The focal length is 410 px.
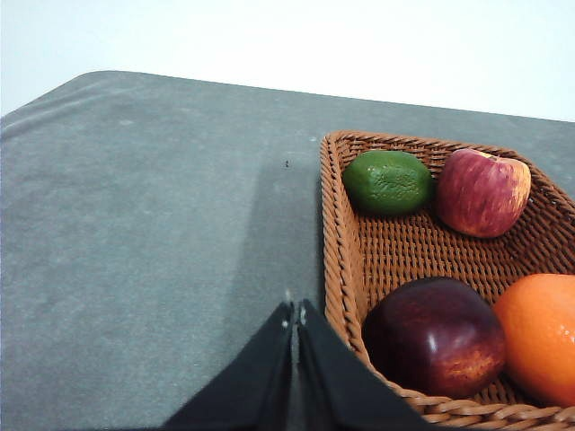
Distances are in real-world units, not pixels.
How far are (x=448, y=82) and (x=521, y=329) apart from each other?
0.598m

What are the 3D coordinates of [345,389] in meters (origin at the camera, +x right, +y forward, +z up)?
(0.009, 0.079, -0.034)

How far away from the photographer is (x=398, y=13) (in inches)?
25.79

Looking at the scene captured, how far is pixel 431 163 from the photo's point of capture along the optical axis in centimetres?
40.2

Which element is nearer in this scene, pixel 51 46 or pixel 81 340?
pixel 81 340

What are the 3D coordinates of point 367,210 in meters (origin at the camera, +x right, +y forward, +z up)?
(0.059, 0.355, 0.004)

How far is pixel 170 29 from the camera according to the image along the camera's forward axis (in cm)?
67.3

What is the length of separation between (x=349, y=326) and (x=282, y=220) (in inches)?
7.48

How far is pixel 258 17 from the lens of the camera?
2.172ft

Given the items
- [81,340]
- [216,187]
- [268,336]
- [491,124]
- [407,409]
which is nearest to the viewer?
[407,409]

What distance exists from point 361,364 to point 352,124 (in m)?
0.550

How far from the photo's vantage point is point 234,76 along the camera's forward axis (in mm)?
712

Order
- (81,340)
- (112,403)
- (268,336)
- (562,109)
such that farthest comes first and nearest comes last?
(562,109) > (81,340) > (112,403) > (268,336)

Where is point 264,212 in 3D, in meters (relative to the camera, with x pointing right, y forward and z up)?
(-0.032, 0.381, 0.002)

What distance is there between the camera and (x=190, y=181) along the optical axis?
41.5 centimetres

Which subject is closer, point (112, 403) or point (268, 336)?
point (268, 336)

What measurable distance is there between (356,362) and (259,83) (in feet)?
2.252

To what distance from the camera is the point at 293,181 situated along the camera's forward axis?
437 mm

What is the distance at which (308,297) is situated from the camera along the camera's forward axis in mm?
292

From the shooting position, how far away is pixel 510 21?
0.659 metres

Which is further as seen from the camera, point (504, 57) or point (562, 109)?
point (562, 109)

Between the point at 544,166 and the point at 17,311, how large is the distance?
23.26 inches

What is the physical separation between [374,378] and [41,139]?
49.4cm
